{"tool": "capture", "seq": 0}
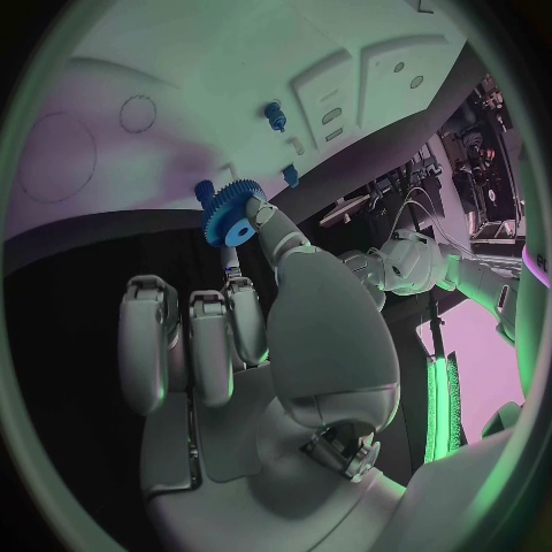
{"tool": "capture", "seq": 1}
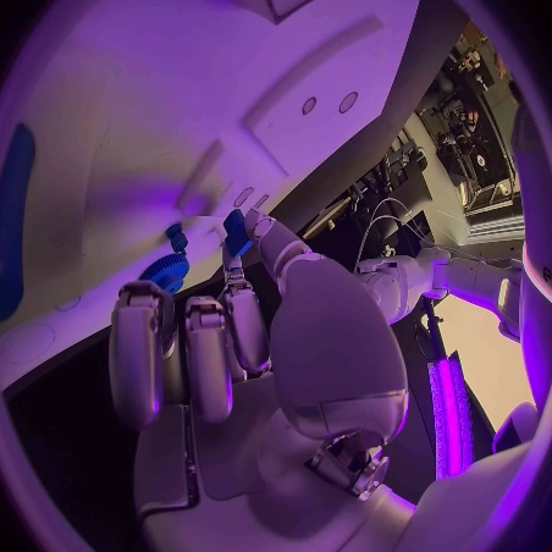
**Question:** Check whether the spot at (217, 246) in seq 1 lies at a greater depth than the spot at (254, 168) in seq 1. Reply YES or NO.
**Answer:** YES

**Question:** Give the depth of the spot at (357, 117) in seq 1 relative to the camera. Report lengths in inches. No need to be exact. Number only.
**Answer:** 6

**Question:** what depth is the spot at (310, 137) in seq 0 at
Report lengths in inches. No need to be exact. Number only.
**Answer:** 6

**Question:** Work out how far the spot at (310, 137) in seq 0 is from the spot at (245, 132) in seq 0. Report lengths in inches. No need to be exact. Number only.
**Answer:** 4

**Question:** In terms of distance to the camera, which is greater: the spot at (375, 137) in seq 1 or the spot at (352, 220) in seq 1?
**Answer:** spot at (352, 220) in seq 1

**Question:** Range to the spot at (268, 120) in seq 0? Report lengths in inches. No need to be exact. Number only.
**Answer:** 4

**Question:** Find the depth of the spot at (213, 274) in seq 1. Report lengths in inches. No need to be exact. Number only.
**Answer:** 13

